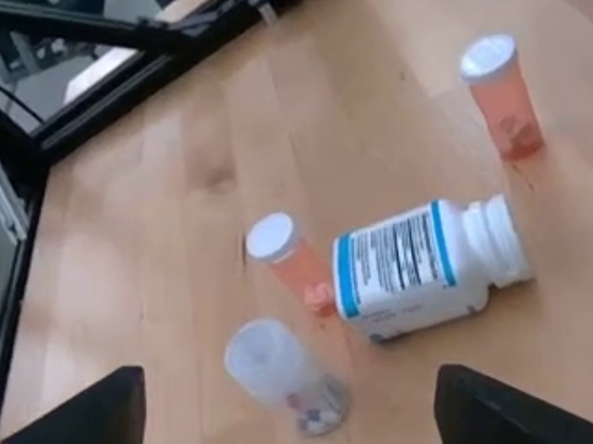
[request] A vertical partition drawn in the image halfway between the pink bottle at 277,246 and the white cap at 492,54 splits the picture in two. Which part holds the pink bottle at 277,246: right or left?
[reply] left
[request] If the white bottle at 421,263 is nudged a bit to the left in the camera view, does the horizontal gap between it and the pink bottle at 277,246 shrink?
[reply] yes
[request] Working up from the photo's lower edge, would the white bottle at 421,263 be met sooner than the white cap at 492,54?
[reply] yes
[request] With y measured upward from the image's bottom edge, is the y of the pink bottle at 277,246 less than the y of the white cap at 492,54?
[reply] yes
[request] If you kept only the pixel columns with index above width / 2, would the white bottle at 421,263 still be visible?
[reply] yes
